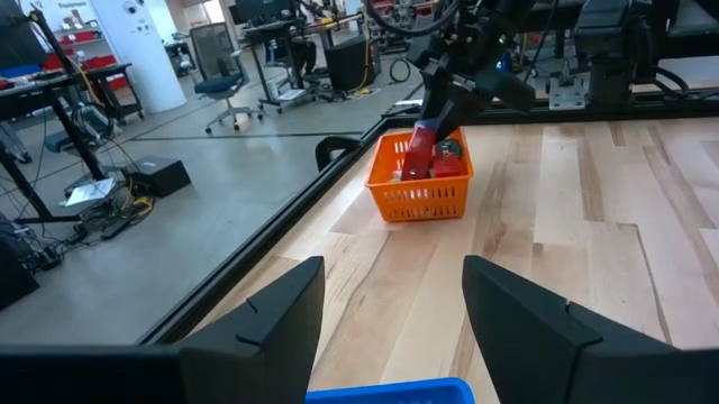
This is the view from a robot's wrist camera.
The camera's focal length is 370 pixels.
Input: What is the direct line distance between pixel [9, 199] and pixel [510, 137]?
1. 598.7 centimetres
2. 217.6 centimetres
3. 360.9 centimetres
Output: 3.
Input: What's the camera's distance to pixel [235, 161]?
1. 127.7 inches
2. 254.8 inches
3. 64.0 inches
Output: 1.
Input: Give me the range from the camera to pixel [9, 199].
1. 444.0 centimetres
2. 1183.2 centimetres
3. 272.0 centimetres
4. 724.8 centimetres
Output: 3.
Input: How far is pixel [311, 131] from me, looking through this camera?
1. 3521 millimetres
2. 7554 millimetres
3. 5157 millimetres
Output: 1.
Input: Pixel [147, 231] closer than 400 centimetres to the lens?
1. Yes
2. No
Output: 1.
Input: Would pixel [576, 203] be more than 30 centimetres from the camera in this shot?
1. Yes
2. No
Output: 1.
